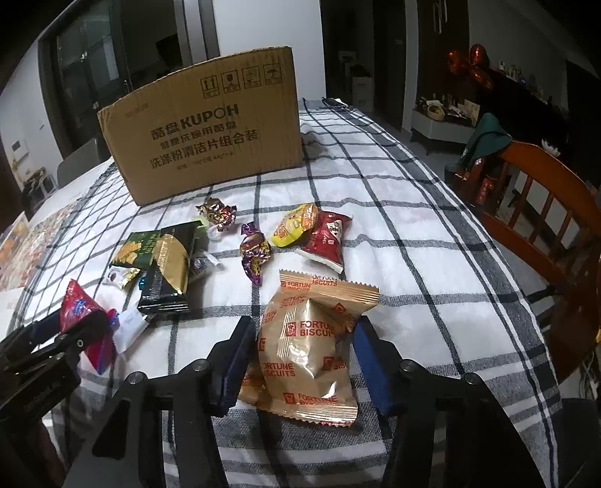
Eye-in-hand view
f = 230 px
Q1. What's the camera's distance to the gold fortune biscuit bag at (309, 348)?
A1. roughly 95mm

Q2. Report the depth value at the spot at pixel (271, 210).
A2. roughly 219mm

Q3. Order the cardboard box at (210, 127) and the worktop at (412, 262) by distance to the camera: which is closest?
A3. the worktop

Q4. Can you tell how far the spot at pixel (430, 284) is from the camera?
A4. roughly 150mm

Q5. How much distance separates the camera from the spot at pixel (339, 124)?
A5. roughly 391mm

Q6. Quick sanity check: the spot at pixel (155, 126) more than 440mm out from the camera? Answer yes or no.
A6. no

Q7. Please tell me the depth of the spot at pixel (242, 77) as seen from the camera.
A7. roughly 172mm

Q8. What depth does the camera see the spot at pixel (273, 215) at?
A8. roughly 213mm

